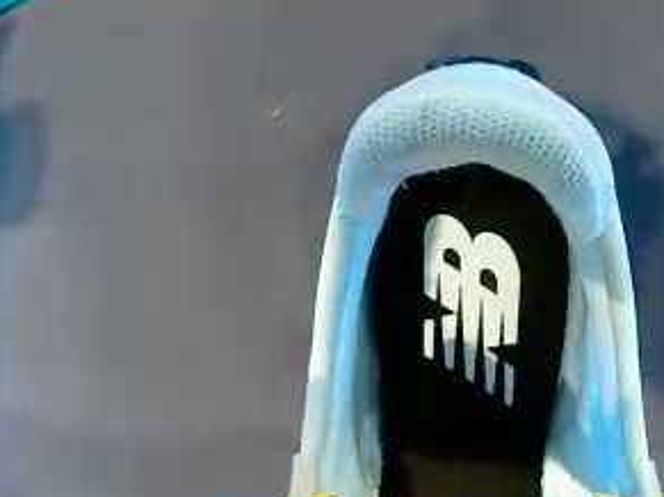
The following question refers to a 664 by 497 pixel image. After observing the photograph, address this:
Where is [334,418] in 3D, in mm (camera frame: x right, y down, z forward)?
(-1, 42, 114)

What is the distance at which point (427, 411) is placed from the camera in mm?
143

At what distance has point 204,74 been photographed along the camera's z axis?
20.3 cm

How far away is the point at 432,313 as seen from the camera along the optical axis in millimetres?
141

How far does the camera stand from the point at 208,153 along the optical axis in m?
0.20

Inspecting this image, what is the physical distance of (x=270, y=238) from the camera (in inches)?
7.82

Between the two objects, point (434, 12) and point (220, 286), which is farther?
point (220, 286)

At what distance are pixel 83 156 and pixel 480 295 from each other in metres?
0.21

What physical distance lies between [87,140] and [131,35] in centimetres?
5.5

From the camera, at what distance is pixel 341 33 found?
0.614ft

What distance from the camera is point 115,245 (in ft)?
0.72

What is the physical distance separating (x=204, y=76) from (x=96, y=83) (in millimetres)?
69

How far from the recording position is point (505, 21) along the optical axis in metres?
0.17

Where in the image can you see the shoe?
(471, 115)

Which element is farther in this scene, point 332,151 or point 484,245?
point 332,151

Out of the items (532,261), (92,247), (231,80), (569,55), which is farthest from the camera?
(92,247)

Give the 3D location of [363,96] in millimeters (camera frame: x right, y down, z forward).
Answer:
(10, -60, 186)

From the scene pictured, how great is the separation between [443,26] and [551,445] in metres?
0.16

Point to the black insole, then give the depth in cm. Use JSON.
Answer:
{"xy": [471, 381], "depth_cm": 13.8}
